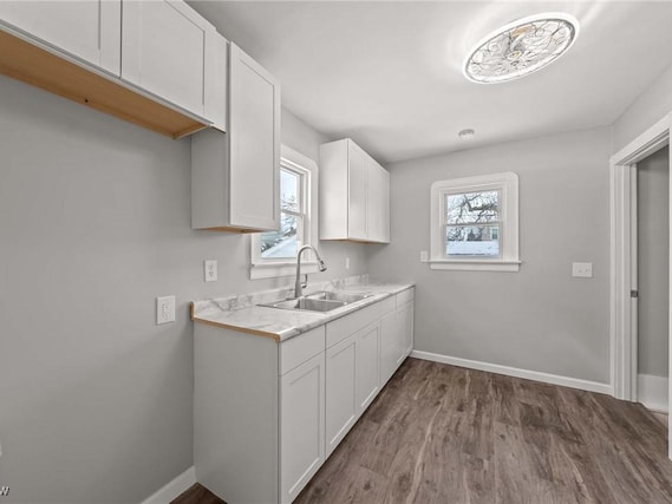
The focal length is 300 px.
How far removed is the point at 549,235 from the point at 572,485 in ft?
6.99

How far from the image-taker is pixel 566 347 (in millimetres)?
2971

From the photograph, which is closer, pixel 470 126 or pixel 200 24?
pixel 200 24

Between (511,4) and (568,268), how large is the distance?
2.45 meters

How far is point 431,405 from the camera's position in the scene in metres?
2.50

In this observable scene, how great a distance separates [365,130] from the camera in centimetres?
287

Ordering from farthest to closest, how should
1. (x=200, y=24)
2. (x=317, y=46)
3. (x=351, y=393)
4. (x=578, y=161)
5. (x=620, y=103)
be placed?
(x=578, y=161)
(x=620, y=103)
(x=351, y=393)
(x=317, y=46)
(x=200, y=24)

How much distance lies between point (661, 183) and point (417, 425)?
2.77 metres

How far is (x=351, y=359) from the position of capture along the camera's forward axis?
2.01 meters

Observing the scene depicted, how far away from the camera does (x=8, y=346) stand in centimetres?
98

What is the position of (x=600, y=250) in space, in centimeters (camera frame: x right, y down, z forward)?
(241, -1, 286)

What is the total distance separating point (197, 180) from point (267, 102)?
1.95ft

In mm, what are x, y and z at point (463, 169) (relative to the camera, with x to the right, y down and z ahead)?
(1416, -927, 3425)

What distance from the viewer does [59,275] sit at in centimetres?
110

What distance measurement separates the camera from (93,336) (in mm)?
1203

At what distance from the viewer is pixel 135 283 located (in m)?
1.35

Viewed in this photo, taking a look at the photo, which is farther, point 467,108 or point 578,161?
point 578,161

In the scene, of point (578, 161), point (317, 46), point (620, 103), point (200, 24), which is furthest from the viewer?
point (578, 161)

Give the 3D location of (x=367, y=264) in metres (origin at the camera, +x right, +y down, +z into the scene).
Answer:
(0.40, 0.17, 3.93)

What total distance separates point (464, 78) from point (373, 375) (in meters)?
2.25

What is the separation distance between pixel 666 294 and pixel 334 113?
306 cm

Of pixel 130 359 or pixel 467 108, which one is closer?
pixel 130 359

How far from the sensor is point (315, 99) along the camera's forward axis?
7.47ft
